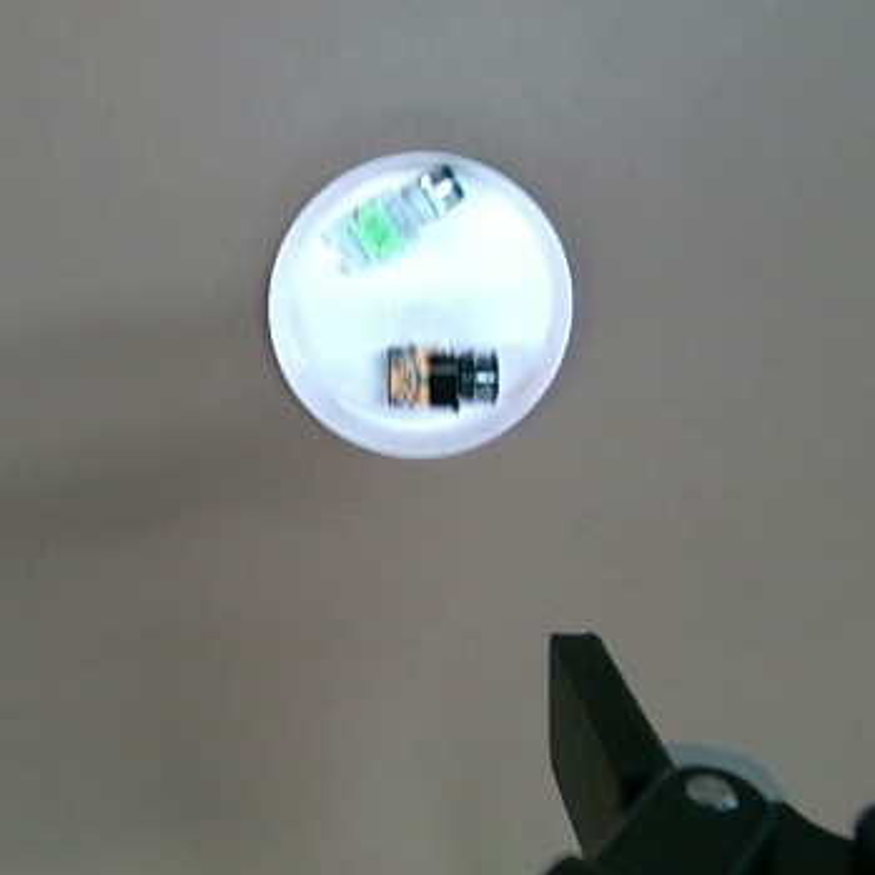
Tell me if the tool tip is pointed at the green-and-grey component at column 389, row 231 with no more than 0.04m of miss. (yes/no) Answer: No.
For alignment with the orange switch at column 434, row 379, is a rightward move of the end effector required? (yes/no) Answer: Yes.
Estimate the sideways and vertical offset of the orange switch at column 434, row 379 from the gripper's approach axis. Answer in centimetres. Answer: 8.2cm right / 3.9cm down.
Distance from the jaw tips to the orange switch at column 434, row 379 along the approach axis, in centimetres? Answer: 43.5cm.
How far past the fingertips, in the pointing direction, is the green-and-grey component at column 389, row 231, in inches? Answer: 16.3in.
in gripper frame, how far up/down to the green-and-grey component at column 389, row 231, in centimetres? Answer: 5.3cm up.
